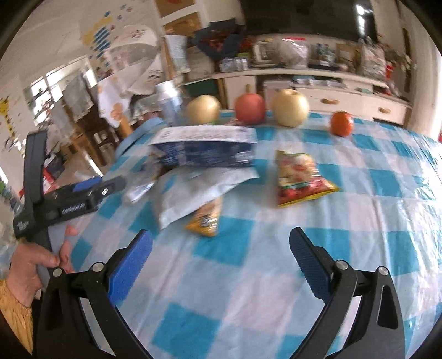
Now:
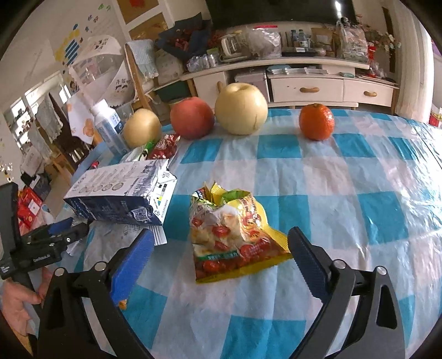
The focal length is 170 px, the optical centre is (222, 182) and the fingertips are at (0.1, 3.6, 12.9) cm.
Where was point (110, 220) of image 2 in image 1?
[204, 164]
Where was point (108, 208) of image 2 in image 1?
[211, 152]
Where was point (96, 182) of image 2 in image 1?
[192, 134]
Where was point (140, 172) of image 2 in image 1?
[237, 131]
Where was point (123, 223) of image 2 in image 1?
[216, 167]
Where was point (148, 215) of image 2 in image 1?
[250, 157]
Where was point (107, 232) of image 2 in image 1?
[196, 175]
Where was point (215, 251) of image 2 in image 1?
[295, 182]
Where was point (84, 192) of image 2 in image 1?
[188, 139]
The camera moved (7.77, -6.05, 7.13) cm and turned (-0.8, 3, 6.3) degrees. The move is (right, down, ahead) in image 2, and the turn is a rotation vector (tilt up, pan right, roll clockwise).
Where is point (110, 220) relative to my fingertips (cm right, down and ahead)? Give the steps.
Same point in image 1: (204, 164)
Lens distortion: too large to triangulate
Estimated depth ≈ 13.6 cm
Right of the camera ≈ -10.8 cm
Down from the camera ≈ 3.6 cm
From the fingertips = (right, down, depth) - fingertips = (-10.8, 3.6, 13.6) - (0.1, 3.6, 12.9) = (-10.9, 0.0, 0.7) cm
Would the fingertips close on that exact spot? no
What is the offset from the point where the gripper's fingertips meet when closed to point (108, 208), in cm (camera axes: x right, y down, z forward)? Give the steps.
Same point in image 1: (211, 152)
Lens distortion: too large to triangulate
Estimated depth ≈ 12.4 cm
Right of the camera ≈ -10.0 cm
Down from the camera ≈ 2.2 cm
From the fingertips = (right, down, depth) - fingertips = (-10.0, 2.2, 12.4) - (0.1, 3.6, 12.9) = (-10.1, -1.4, -0.5) cm
Would the fingertips close on that exact spot? no
